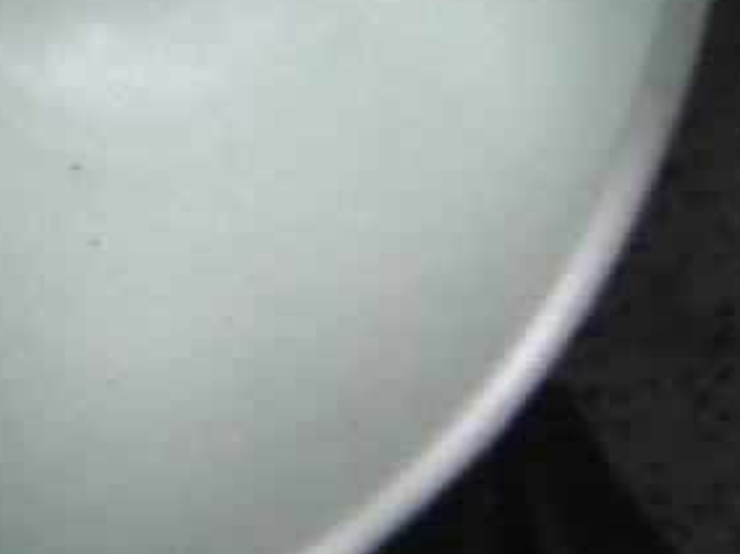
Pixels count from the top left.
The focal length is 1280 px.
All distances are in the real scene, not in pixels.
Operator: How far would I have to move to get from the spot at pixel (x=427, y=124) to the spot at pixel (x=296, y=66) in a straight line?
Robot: Approximately 2.0 centimeters.
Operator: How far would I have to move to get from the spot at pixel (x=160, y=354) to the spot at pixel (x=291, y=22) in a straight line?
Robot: Approximately 3.9 centimeters.
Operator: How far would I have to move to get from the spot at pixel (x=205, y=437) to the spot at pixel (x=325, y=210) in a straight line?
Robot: Approximately 2.8 centimeters.
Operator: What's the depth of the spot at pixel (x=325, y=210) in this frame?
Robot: Approximately 13.7 centimeters.
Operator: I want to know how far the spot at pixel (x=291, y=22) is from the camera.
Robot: Approximately 14.3 centimeters.
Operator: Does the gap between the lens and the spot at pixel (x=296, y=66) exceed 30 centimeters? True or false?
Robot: False.
